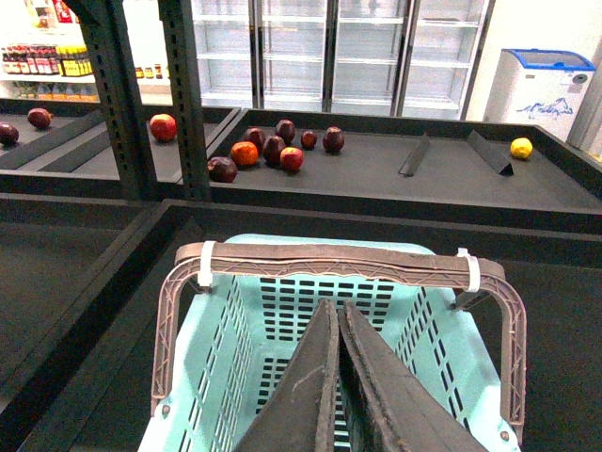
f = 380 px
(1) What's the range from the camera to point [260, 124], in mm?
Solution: approximately 1597 millimeters
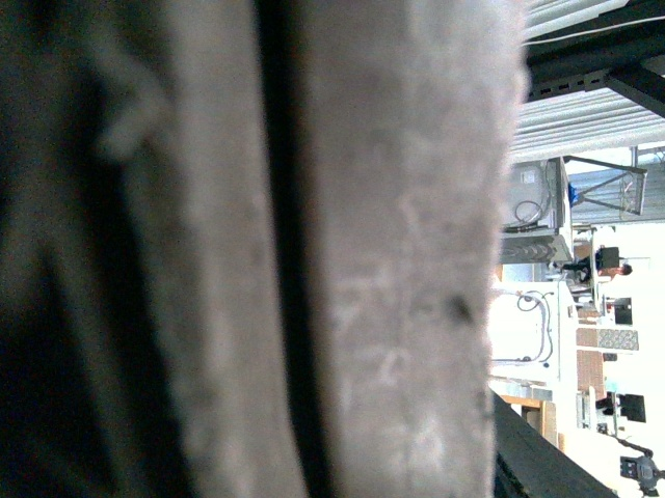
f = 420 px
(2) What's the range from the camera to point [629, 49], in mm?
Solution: approximately 561 millimeters
